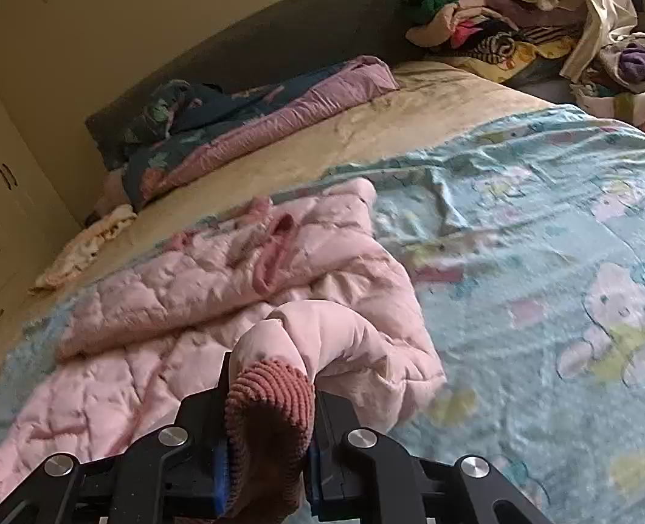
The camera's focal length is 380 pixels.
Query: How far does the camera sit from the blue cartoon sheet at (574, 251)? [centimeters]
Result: Somewhere near 28.5 cm.
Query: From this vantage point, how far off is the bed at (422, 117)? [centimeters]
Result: I'd say 83.1 cm.
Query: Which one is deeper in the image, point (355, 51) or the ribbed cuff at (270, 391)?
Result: It would be point (355, 51).
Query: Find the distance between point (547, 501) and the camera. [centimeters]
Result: It's about 14.7 cm away.
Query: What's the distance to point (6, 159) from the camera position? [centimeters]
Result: About 200.0 cm.
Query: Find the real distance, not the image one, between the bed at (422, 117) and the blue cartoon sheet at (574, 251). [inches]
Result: The distance is about 25.2 in.
